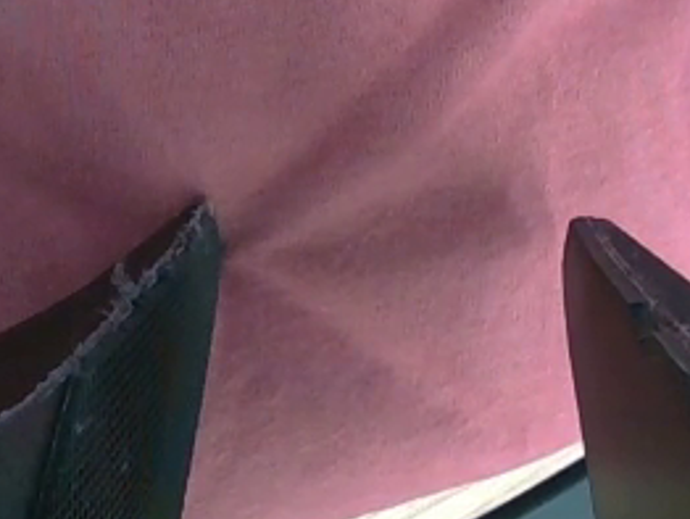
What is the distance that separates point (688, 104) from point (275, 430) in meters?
0.099

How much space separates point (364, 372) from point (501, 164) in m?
0.043

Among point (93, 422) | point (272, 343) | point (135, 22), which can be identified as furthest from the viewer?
point (272, 343)

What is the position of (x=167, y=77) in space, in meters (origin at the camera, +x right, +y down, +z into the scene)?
(-0.024, -0.025, 0.143)

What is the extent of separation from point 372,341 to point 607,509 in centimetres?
6.0

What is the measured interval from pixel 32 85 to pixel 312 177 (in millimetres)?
45

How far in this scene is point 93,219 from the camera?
0.481 feet

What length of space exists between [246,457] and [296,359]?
0.059 feet

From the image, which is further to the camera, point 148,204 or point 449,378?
point 449,378

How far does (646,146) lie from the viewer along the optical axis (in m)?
0.194

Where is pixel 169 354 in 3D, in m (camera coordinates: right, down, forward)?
(-0.020, 0.011, 0.126)

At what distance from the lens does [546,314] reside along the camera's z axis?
19.8 centimetres

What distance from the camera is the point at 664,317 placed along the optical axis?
0.347ft

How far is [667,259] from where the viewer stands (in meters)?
0.211

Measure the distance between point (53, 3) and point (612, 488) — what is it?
0.091 metres

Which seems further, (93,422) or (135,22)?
(135,22)

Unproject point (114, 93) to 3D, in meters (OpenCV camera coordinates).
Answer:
(-0.031, -0.022, 0.140)

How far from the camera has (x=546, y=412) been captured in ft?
0.686

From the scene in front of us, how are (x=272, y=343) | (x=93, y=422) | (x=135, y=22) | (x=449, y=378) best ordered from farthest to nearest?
(x=449, y=378), (x=272, y=343), (x=135, y=22), (x=93, y=422)

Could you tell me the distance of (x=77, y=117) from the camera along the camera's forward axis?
139 millimetres

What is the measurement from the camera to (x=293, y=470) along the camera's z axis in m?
0.182

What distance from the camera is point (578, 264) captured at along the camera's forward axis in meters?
0.140

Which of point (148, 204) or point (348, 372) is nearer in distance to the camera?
point (148, 204)
